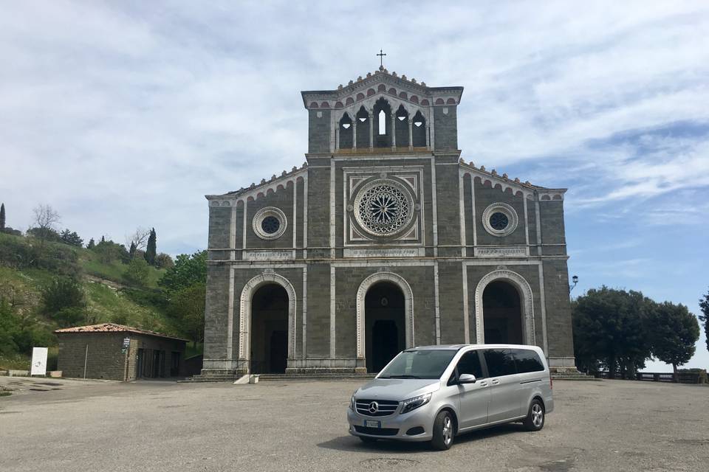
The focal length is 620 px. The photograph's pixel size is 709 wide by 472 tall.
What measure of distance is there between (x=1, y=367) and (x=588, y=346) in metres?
43.3

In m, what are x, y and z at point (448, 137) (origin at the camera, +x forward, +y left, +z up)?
(40.28, -6.10, 6.39)

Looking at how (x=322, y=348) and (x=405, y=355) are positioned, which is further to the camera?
(x=322, y=348)

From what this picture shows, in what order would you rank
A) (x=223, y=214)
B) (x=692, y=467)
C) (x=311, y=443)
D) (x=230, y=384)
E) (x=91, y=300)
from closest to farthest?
1. (x=692, y=467)
2. (x=311, y=443)
3. (x=230, y=384)
4. (x=223, y=214)
5. (x=91, y=300)

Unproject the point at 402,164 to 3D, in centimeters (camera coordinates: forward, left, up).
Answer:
(3994, -311, 458)

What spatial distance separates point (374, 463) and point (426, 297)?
28343 mm

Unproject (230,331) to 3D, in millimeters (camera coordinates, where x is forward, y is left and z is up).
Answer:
(37906, 7585, -5830)

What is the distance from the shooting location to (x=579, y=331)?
52.2m

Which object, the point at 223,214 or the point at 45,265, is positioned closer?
the point at 223,214

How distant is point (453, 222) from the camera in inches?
1528

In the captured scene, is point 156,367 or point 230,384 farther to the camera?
point 156,367

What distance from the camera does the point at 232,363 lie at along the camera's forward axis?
37469mm

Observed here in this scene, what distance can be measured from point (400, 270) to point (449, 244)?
341cm

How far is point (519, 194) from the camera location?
39.0 metres

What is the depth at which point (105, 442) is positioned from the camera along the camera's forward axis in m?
12.5

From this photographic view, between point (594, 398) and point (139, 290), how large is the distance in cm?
6372

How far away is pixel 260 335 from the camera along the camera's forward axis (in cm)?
4288

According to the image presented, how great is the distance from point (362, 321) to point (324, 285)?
10.5ft

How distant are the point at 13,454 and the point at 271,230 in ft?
94.6

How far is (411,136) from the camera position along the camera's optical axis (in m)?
40.7

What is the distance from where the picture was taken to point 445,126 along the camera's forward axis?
40.5 m

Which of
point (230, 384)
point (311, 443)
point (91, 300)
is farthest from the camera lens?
point (91, 300)

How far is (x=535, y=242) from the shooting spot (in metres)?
38.2
